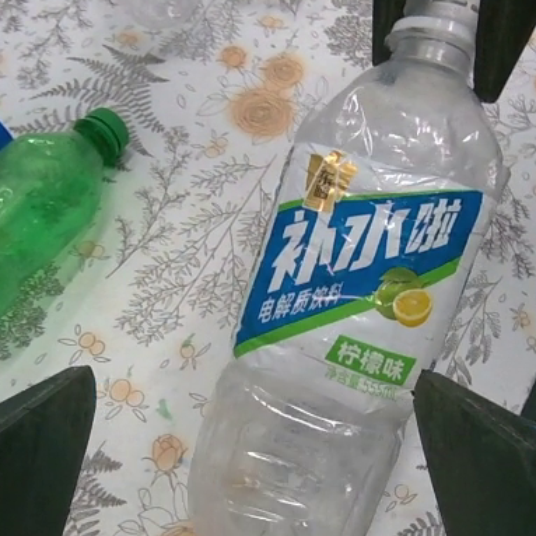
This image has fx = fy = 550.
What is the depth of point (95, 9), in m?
0.42
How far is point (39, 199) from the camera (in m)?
0.29
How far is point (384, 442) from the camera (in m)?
0.16
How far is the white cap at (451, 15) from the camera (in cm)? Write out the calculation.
Actual size ≈ 2.3 cm
Edges: (406, 4), (476, 22)
Size in pixels = √((476 - 406)² + (22 - 4)²) = 72 px
Depth = focal length · actual size / size in pixels = 550 · 2.3 / 72 = 17.6 cm
